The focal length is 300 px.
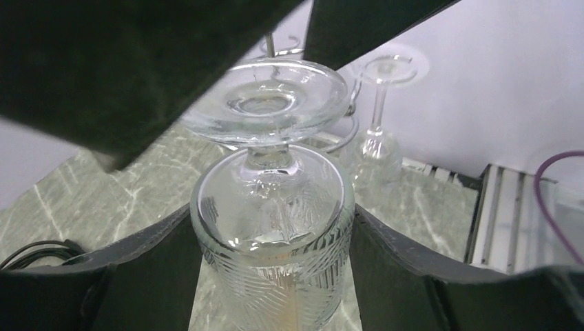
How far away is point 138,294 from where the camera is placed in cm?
7.1

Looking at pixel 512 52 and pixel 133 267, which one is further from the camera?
pixel 512 52

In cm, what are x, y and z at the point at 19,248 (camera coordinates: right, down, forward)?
(-42.7, 12.7, 46.3)

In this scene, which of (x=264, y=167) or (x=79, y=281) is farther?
(x=264, y=167)

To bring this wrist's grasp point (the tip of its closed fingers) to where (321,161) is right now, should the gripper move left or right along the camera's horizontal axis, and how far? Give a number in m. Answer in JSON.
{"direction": "right", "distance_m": 0.018}

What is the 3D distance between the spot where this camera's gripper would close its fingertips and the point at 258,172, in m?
0.042

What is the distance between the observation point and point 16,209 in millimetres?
515

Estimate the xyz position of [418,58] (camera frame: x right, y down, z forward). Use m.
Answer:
(0.105, -0.090, 0.245)

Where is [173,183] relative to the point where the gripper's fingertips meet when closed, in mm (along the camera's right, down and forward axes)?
(-202, 10, 375)

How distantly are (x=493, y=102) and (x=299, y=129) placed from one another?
0.443 metres

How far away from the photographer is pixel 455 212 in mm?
442

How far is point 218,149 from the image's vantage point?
571 millimetres

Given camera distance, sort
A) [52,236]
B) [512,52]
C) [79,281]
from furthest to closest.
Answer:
[52,236]
[512,52]
[79,281]

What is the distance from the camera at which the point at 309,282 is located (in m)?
0.114

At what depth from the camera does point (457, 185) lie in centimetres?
49.1

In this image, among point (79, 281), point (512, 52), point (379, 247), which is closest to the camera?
point (79, 281)

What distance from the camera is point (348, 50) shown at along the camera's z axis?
120mm

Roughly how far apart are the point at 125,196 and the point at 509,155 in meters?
0.639

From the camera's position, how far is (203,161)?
1.808ft

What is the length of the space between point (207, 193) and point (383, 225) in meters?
0.065

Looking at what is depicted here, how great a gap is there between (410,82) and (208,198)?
0.189 metres

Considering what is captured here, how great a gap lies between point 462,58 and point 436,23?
0.197ft

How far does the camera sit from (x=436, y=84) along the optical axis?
441 millimetres

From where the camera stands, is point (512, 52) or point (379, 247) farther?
point (512, 52)

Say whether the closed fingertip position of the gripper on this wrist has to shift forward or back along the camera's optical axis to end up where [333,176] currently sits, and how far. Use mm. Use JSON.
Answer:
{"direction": "back", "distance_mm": 31}

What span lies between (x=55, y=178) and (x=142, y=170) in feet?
0.555

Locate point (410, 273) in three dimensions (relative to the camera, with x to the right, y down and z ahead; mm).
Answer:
(25, 22, 63)
